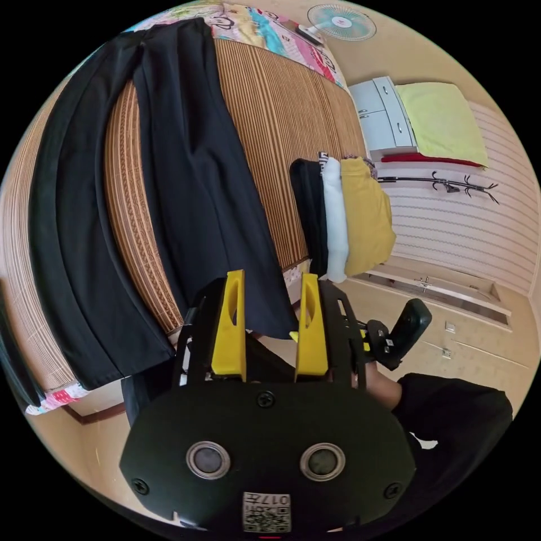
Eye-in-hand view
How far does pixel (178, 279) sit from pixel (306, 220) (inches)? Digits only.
17.5
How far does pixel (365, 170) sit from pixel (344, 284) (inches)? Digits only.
71.7
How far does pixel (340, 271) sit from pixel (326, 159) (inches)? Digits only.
16.4
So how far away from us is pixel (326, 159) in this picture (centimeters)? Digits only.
43.7
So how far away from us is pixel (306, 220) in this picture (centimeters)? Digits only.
53.0
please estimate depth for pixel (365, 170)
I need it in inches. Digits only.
16.0
